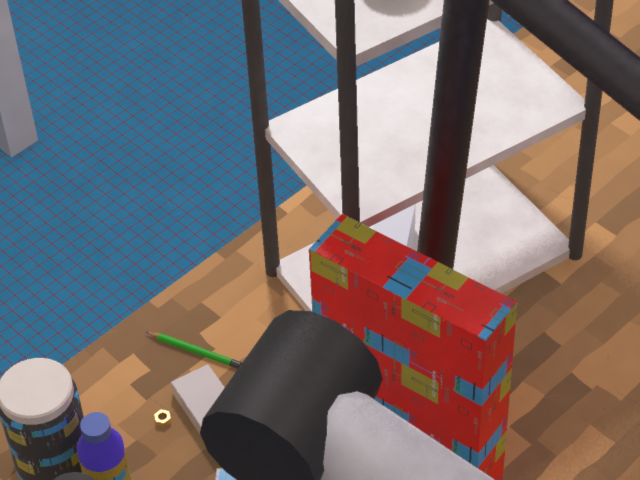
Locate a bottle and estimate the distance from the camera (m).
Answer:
(102, 449), 1.737 m

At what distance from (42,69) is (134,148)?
12.66 inches

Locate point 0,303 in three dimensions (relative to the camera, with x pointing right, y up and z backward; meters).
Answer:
(-0.595, -0.118, -3.170)

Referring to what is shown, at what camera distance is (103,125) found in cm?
347.6

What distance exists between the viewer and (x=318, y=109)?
185.4cm

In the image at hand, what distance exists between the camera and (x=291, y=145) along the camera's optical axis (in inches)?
71.60

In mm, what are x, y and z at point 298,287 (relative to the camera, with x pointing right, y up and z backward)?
(-25, -55, -1987)

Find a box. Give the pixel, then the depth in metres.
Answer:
(423, 337), 1.623 metres

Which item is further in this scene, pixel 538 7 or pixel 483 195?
pixel 483 195

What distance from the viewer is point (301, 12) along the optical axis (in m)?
1.612

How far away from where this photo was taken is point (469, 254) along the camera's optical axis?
201.2cm

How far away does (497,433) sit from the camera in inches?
67.88

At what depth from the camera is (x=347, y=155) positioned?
5.409 ft

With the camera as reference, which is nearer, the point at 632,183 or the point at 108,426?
the point at 108,426

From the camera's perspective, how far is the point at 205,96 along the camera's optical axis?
11.557ft

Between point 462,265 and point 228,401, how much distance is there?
696 millimetres

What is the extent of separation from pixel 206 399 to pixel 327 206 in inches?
10.57

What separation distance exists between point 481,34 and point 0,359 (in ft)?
5.873
